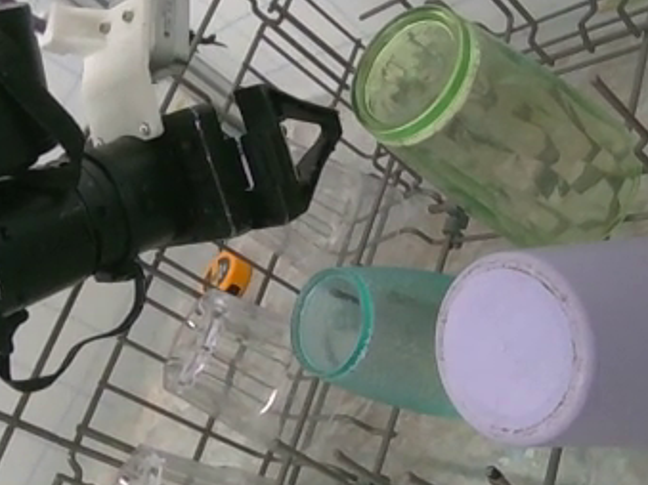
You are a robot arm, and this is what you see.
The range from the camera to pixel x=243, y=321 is 44.8 centimetres.
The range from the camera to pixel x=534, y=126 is 32.5 centimetres.
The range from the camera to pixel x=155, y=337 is 80.9 centimetres.
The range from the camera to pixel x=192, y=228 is 36.2 centimetres.
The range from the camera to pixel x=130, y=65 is 34.1 centimetres.
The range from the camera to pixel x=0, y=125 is 27.6 centimetres.
